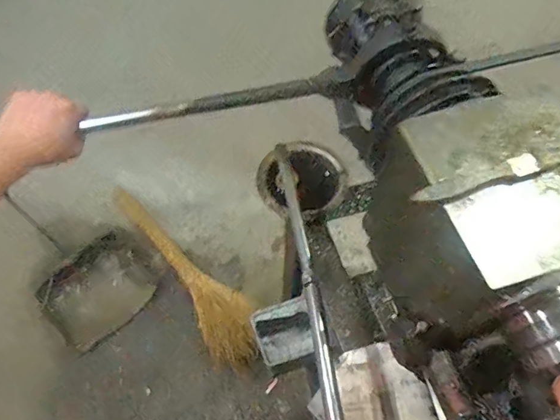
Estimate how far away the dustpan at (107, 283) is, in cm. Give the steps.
Endpoints: (53, 326), (149, 250)
True size ≈ 36.1 cm
Size in the image = √((149 - 53)² + (326 - 250)²) = 122 px
Focal length ≈ 460 px
Depth = focal length · true size / size in the image = 460 · 36.1 / 122 = 136.1 cm
